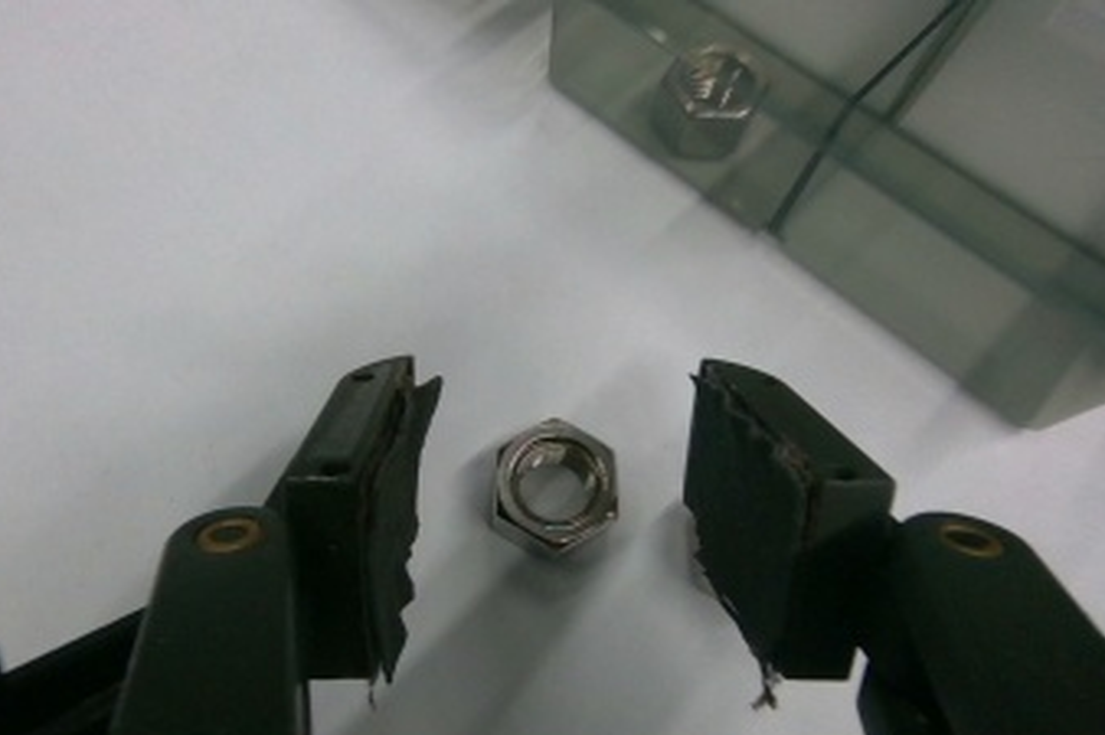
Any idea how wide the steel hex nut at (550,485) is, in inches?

0.8 inches or so.

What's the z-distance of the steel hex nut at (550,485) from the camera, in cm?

Its depth is about 13.0 centimetres.

